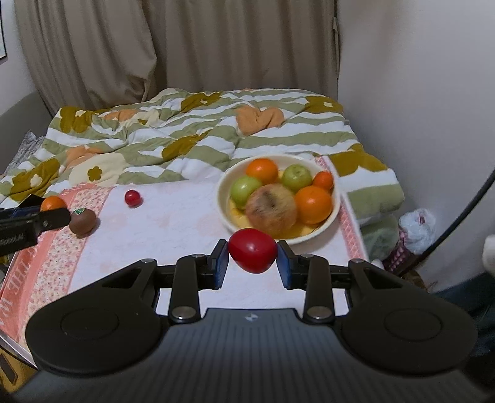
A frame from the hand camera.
If you set the red tomato at pixel <253, 250> next to the brown kiwi on a table, which would be smaller?
the red tomato
The brown kiwi is where the red tomato at pixel <253, 250> has to end up. Which way does it move, left or right?
left
Which side of the cream fruit bowl at pixel <322, 228> is the plastic bag at pixel <418, 231> on in the image, left or right?
right
depth relative to the camera, the cream fruit bowl at pixel <322, 228> vs the red tomato at pixel <253, 250>: farther or closer?
farther
The plastic bag at pixel <418, 231> stays put while the cream fruit bowl at pixel <322, 228> is moved to it. Is that move closer to the camera or farther from the camera?
farther
With the brown kiwi as the destination, does the red tomato at pixel <253, 250> travel closer to the camera or farther from the camera?
farther
